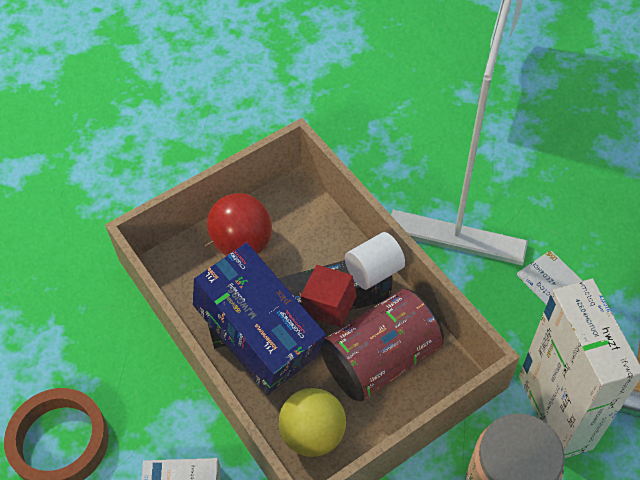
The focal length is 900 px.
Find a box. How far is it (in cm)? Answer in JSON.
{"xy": [579, 367], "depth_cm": 78.3}
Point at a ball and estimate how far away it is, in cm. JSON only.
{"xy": [312, 422], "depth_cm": 85.8}
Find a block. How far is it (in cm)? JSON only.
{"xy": [329, 295], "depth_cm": 90.0}
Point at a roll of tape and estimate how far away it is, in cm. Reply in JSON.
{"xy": [42, 407], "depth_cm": 92.8}
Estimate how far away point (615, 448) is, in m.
0.91
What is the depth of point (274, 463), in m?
0.83
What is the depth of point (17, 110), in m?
1.17
